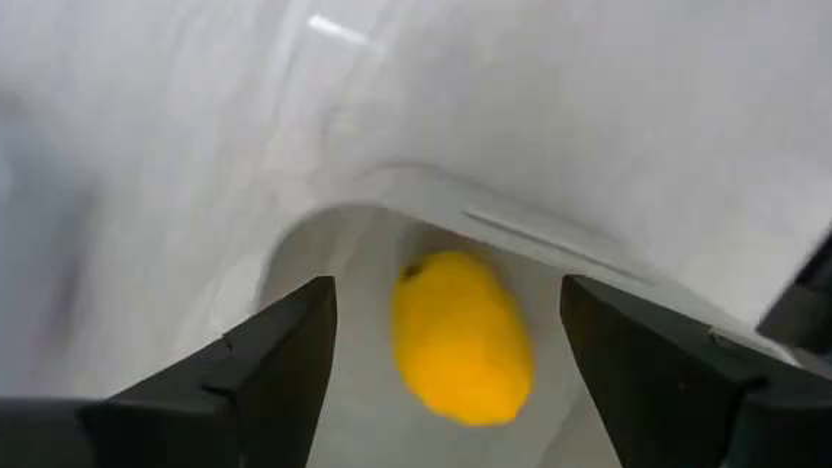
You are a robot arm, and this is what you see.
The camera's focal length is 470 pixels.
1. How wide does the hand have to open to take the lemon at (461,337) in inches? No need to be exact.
2 in.
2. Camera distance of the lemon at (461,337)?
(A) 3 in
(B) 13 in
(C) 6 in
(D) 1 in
C
